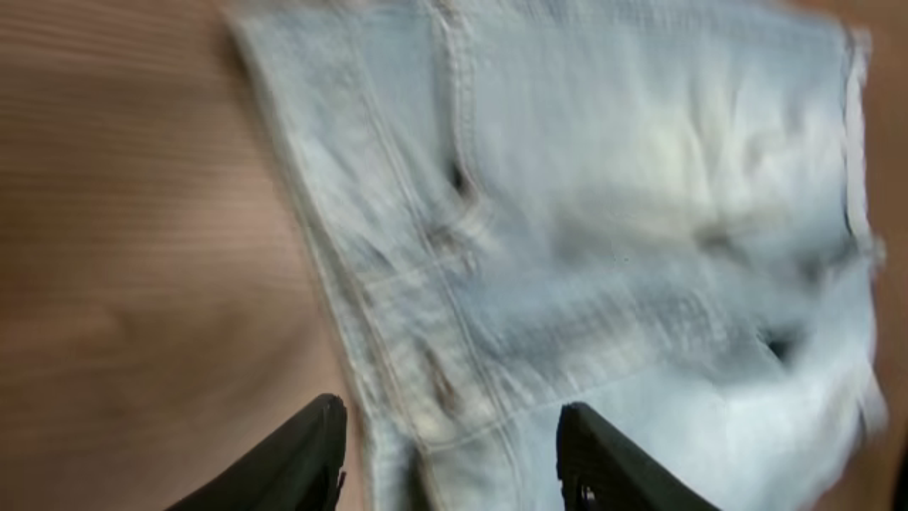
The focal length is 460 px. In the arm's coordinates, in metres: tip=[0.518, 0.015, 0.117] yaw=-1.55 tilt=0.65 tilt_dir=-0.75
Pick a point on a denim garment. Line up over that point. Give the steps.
Denim garment: pixel (575, 162)
Going straight down, the gripper lands at: (318, 327)
Error right in the picture ≈ 0.149 m
Error up in the picture ≈ 0.090 m
Picture right, in the arm's axes = (cos(yaw), sin(yaw)) = (cos(-1.55), sin(-1.55)) = (0.021, -1.000)
Picture up, in the arm's axes = (-sin(yaw), cos(yaw)) = (1.000, 0.021)
Move = error right · picture right + error up · picture up = 0.149 · (0.021, -1.000) + 0.090 · (1.000, 0.021) = (0.093, -0.147) m
New position = tip + move = (0.518, 0.015) + (0.093, -0.147) = (0.611, -0.132) m
Length of the move = √(0.093² + (-0.147)²) = 0.174 m
Already lined up (within 0.02 m)? 0.174 ≥ 0.02, so no
